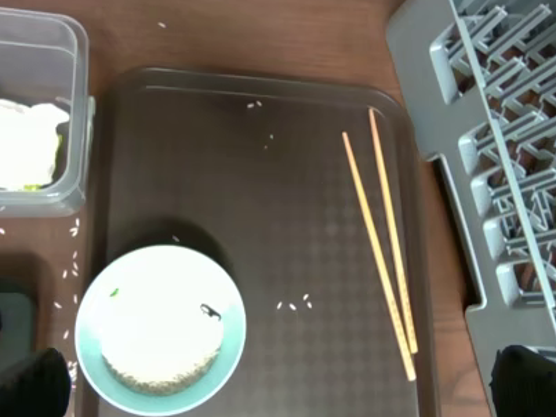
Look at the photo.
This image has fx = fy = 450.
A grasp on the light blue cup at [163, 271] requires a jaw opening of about 12 centimeters.
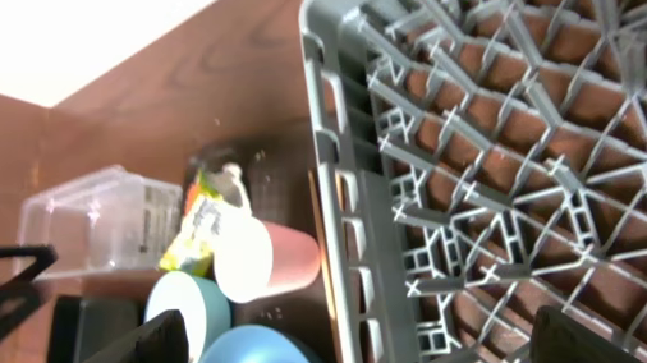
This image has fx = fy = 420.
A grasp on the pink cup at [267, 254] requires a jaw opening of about 6 centimeters.
